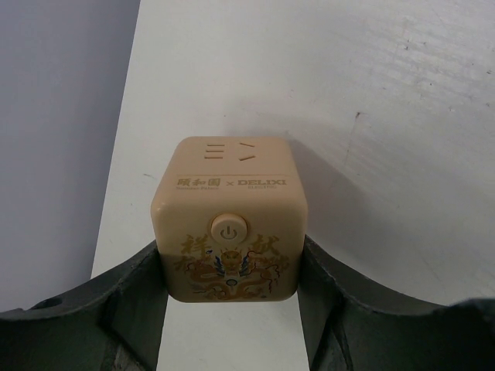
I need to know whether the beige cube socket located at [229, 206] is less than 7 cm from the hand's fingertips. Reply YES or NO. YES
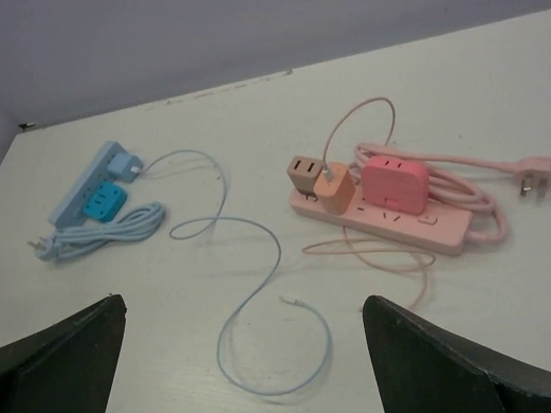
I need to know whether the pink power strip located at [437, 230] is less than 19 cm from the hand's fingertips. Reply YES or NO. NO
